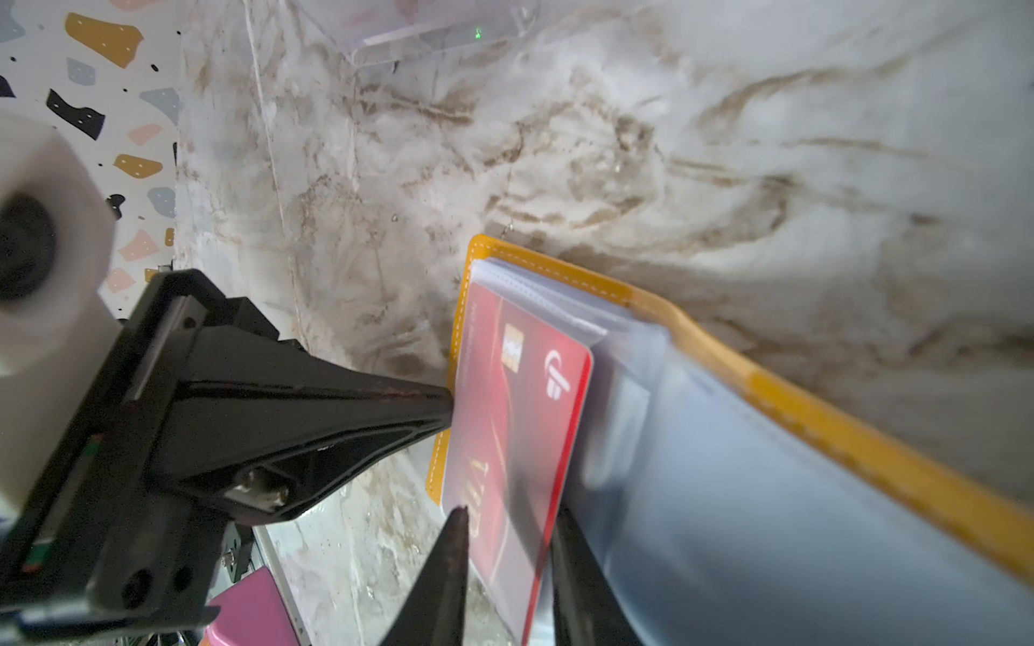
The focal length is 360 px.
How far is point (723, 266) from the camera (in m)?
0.083
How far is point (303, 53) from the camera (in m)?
0.201
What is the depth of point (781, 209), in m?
0.075
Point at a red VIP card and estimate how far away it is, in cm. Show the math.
Pixel: (522, 371)
Endpoints: (492, 599), (532, 315)
Span in pixels = √((532 - 492)² + (599 - 315)²) = 287 px
Actual span ≈ 8.0 cm
Depth = focal length × actual span / span in pixels = 360 × 8.0 / 287 = 10.0 cm
